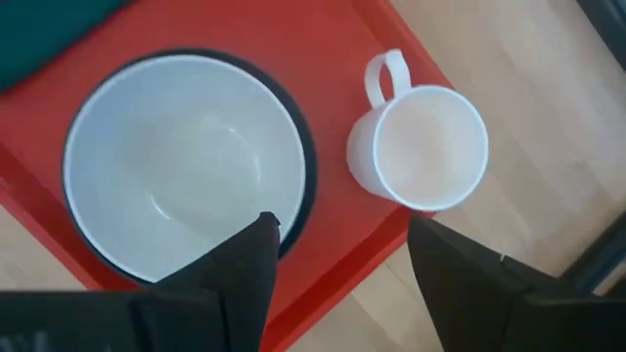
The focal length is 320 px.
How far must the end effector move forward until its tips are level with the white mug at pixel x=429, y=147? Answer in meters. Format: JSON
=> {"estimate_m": 0.145}
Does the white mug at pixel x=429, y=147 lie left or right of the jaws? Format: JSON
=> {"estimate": "right"}
